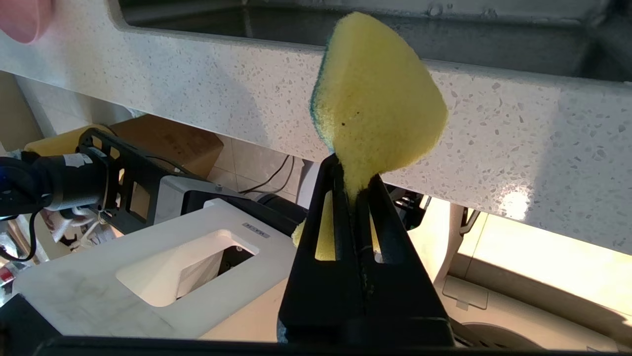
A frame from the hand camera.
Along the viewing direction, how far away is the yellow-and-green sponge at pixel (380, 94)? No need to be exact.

By my estimate, the yellow-and-green sponge at pixel (380, 94) is 0.12 metres from the camera.

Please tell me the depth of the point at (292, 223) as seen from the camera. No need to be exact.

The range from the camera to the point at (292, 223) is 0.46 metres.

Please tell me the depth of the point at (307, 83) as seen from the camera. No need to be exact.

The camera is separated from the point at (307, 83) by 0.27 metres.

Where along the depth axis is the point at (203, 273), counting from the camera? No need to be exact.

By my estimate, the point at (203, 273) is 0.43 metres from the camera.

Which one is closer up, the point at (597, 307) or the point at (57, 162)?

Of the point at (57, 162) and the point at (597, 307), the one nearer the lens is the point at (57, 162).

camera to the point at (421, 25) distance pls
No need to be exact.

In this image, the depth of the point at (421, 25) is roughly 0.36 metres.

